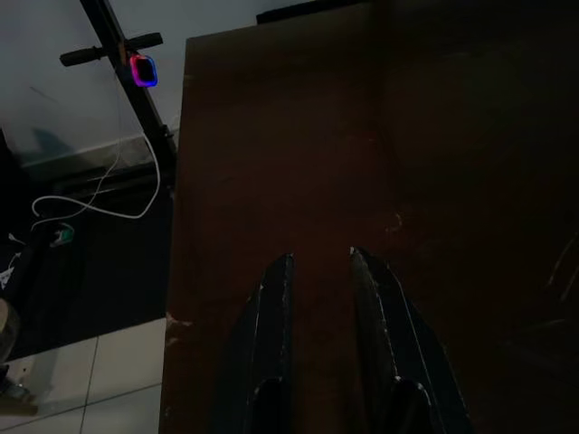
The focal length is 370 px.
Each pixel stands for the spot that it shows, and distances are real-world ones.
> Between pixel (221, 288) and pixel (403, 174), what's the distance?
6.0 inches
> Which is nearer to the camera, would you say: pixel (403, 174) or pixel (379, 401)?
pixel (379, 401)
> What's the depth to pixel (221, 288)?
8.6 inches
